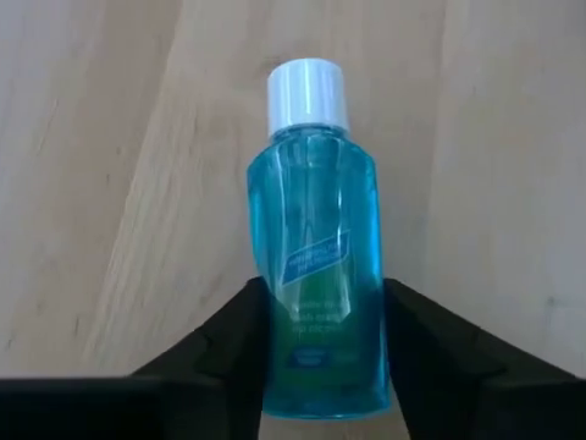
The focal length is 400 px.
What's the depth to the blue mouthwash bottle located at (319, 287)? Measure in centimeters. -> 8.6 centimeters
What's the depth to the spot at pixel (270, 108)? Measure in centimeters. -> 10.5 centimeters
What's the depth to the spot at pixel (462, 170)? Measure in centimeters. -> 11.1 centimeters
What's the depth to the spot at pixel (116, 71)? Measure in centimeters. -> 12.7 centimeters
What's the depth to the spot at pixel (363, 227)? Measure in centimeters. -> 9.2 centimeters
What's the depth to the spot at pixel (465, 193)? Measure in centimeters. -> 11.0 centimeters
